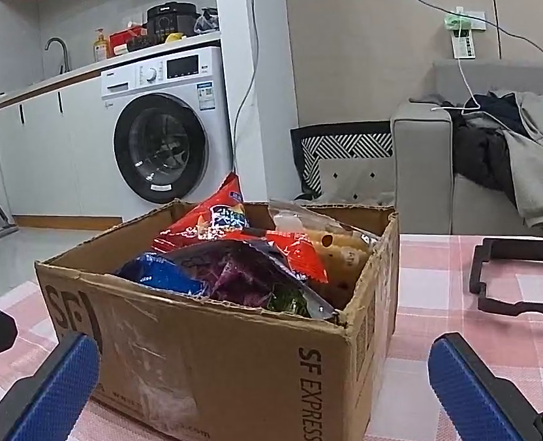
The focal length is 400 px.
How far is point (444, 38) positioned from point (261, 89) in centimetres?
116.2

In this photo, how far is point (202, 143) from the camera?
78.02 inches

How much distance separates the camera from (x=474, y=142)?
1.25 meters

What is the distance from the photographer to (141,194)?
2.16m

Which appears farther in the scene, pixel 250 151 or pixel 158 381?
pixel 250 151

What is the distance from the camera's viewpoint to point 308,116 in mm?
2552

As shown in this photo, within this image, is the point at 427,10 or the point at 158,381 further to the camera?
the point at 427,10

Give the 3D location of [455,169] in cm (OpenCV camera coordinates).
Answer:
(65.7, -18.3, 131.1)

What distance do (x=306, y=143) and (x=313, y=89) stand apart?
14.11 inches

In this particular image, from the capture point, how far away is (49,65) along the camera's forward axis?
9.347ft

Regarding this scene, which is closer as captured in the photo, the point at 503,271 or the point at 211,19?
the point at 503,271

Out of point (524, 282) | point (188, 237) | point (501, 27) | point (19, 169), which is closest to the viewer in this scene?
point (188, 237)

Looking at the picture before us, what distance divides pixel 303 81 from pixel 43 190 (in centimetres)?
201.3

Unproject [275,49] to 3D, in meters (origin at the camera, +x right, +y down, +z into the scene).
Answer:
(0.024, -0.984, 2.151)

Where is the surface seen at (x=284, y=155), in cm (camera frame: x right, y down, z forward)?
(8.1, -38.8, 237.6)

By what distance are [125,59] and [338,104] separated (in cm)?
132.9

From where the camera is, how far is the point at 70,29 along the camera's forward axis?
2.67m

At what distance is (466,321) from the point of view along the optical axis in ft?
1.06

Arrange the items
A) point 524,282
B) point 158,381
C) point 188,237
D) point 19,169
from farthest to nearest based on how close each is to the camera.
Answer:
point 19,169, point 524,282, point 188,237, point 158,381

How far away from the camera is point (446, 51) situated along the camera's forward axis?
2075 millimetres

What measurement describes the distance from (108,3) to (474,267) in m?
3.05

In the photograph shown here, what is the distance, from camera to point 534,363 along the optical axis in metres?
0.25

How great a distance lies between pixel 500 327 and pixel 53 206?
2.94 metres
